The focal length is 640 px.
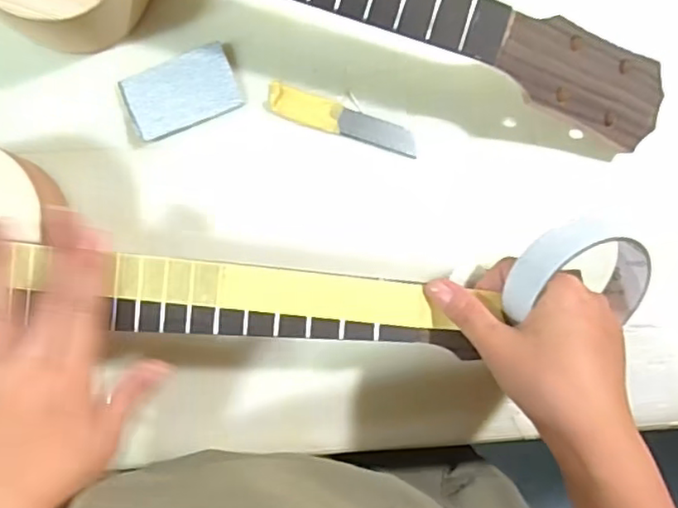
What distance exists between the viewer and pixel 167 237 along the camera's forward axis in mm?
403

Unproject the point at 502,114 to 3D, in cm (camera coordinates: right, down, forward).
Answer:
(10.7, -9.1, 42.0)

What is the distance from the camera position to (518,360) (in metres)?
0.326

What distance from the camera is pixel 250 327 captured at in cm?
35.2

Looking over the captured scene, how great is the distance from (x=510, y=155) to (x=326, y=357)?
0.586ft

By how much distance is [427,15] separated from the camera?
1.179 ft

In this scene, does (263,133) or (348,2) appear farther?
(263,133)

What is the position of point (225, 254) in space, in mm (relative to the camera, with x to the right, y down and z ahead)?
(-74, 0, 412)

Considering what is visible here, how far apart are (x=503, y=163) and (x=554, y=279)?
0.371 ft

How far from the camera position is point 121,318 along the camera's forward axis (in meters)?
0.341

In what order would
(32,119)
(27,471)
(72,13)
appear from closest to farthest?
(27,471)
(72,13)
(32,119)

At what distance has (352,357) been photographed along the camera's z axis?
41.5 cm

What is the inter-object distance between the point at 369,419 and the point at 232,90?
231 mm

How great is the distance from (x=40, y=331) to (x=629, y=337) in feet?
1.211

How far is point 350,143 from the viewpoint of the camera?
41.6 centimetres

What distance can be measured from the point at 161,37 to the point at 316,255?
0.563ft

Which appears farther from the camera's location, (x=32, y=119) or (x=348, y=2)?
(x=32, y=119)

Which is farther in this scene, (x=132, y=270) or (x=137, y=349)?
(x=137, y=349)

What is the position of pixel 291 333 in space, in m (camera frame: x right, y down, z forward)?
(-0.026, 0.044, 0.355)

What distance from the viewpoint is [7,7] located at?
0.330 meters

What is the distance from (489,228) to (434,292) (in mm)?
83

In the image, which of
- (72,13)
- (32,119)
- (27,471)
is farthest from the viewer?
(32,119)

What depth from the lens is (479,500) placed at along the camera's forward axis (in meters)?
0.504
